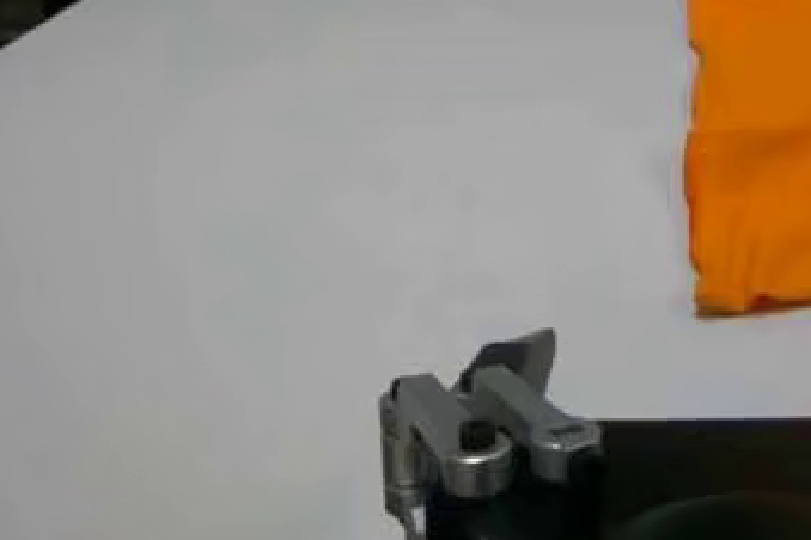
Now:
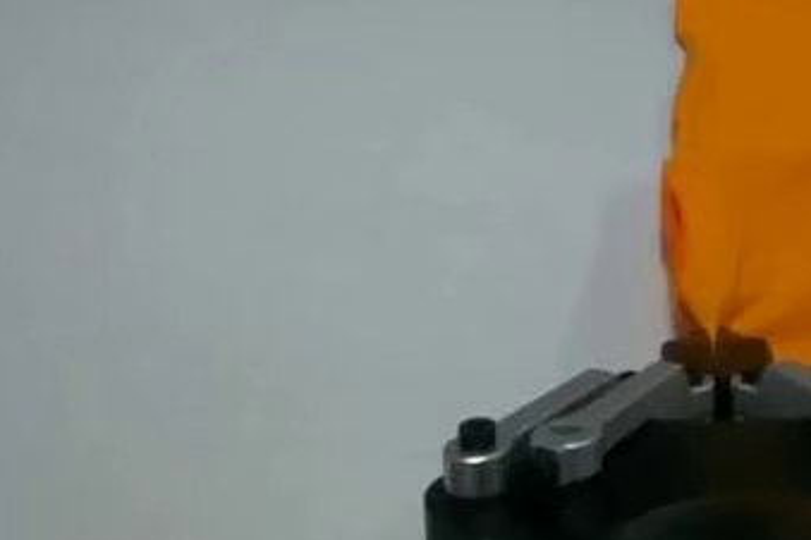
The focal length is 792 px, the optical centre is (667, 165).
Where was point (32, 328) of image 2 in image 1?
[231, 259]
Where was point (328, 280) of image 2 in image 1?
[431, 225]
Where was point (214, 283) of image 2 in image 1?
[350, 229]
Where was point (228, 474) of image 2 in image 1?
[381, 341]
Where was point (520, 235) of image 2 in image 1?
[568, 192]
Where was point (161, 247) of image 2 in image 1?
[308, 207]
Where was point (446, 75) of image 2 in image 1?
[502, 82]
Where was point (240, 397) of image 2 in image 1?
[381, 298]
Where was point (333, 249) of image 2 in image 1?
[432, 205]
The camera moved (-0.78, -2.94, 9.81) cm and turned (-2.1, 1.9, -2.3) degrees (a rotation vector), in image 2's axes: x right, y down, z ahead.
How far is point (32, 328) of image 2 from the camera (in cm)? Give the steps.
Match in image 1: (231, 259)
Lens distortion: too large to triangulate
Estimated depth ≈ 24.2 cm
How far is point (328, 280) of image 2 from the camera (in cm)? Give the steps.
Match in image 1: (431, 225)
Lens distortion: small
Corrected for the turn = (431, 225) rotated by (2.1, -1.9, 2.3) degrees = (401, 186)
Parallax in y = 186 - 280 = -94 px
Pixels from centre = 186 - 165 = 21 px
Depth = (focal length · move down - pixels from centre · move ahead) / parallax = (792 · (-2.94) - 21 · 9.81) / (-94) = (-2328.48 - 206.01) / (-94) = -2534.49 / (-94) = 27.0 cm
